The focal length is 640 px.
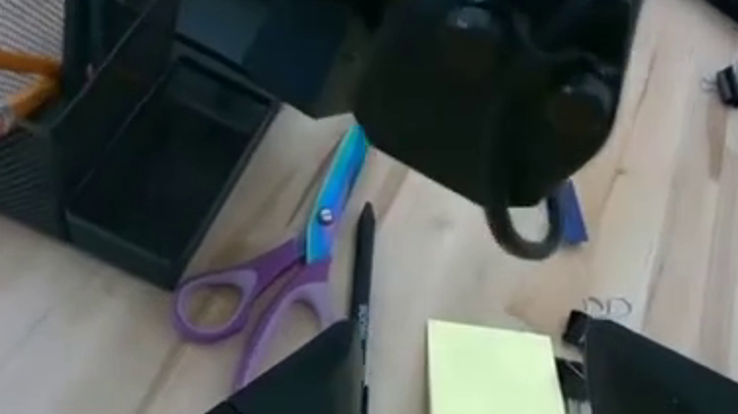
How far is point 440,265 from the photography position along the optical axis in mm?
367

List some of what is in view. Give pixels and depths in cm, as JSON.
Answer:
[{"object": "scissors", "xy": [265, 279], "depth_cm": 32.8}]

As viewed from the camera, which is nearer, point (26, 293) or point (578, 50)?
point (578, 50)

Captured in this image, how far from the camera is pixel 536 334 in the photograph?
0.37 meters

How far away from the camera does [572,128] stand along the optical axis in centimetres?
14.3

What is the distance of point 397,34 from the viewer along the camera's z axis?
142 mm

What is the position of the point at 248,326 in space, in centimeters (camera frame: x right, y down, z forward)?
(-5.9, 5.9, 31.5)

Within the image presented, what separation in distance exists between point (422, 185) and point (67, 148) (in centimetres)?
20.2

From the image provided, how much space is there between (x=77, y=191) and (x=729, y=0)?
60.6 cm

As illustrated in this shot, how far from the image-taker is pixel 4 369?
0.903 ft

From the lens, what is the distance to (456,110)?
0.15 m

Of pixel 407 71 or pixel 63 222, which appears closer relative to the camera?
pixel 407 71

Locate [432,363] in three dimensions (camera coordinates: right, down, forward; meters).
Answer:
(0.034, 0.084, 0.333)

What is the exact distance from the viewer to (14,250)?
0.30 meters

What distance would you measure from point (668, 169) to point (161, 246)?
1.215 ft

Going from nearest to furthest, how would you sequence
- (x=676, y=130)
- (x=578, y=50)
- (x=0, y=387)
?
(x=578, y=50) → (x=0, y=387) → (x=676, y=130)

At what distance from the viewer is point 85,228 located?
28.1 centimetres

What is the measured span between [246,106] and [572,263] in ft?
0.73
